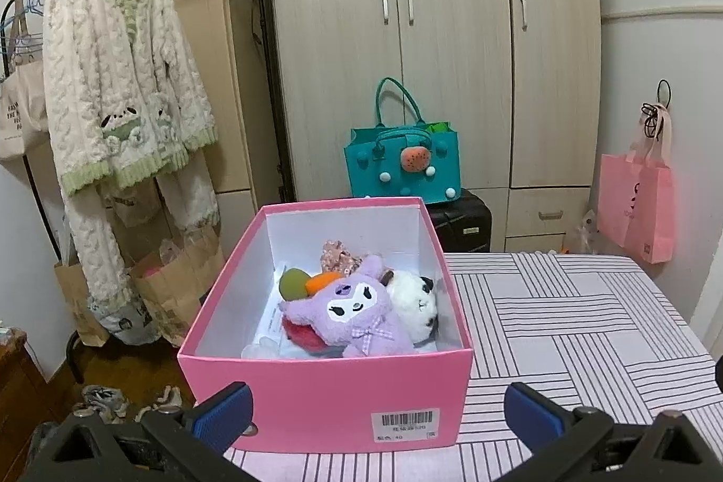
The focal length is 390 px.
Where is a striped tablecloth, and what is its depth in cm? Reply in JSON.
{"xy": [580, 316], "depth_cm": 42.3}
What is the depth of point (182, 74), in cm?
88.0
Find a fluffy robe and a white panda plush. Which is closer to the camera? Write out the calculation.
Fluffy robe: at (122, 100), depth: about 69.6 cm
White panda plush: at (416, 297), depth: about 36.8 cm
Compare the depths: 36.8 < 69.6
Closer: white panda plush
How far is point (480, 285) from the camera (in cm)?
49.0
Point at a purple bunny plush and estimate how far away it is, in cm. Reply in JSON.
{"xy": [354, 311], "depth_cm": 33.6}
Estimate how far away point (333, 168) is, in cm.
112.3
